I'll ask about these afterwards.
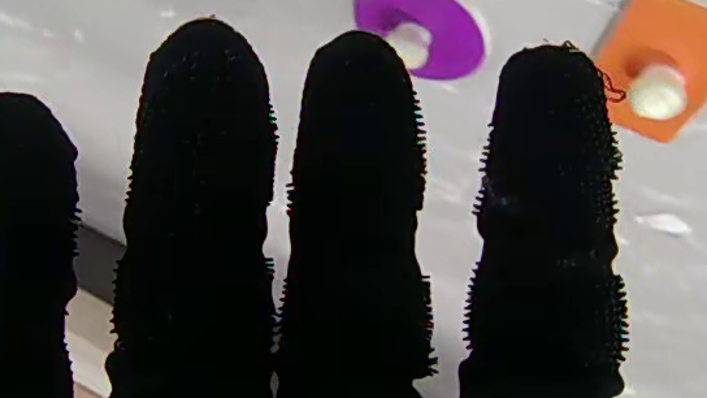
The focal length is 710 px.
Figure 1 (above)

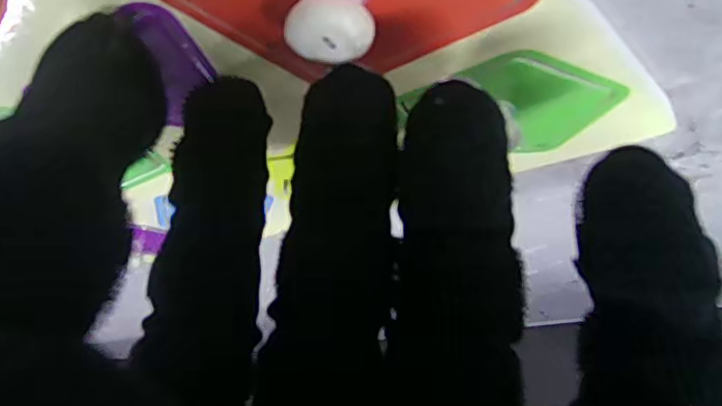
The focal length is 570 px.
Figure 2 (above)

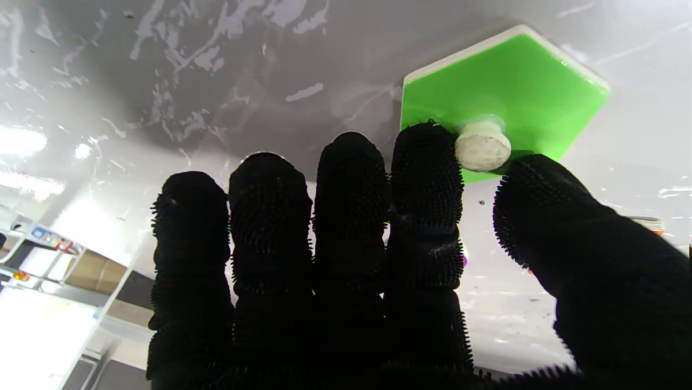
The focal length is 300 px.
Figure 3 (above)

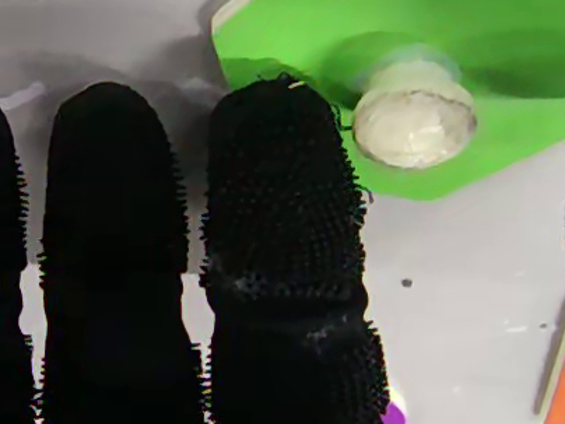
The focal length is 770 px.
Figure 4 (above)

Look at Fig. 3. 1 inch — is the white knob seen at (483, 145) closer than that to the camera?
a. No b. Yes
a.
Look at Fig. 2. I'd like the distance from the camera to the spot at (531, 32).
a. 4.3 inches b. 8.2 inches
a.
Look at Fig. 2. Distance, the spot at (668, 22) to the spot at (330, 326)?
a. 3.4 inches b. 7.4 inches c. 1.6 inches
a.
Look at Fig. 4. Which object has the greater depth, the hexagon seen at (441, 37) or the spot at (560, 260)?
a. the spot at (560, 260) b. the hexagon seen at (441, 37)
a.
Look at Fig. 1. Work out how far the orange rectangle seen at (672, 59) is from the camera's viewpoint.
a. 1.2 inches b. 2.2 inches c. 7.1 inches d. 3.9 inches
c.
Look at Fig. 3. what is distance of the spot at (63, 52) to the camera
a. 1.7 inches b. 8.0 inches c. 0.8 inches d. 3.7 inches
d.
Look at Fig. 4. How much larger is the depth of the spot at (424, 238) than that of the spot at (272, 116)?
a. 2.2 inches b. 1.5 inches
b.
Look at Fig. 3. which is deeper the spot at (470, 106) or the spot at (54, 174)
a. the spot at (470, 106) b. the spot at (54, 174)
b.
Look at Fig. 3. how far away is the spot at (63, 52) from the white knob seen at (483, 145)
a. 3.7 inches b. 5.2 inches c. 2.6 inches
b.
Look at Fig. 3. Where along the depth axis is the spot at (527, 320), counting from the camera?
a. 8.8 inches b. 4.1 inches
a.
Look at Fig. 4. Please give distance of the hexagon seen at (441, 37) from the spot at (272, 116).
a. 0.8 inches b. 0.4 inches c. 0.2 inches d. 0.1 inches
a.
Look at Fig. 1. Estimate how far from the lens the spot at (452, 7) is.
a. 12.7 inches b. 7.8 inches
b.
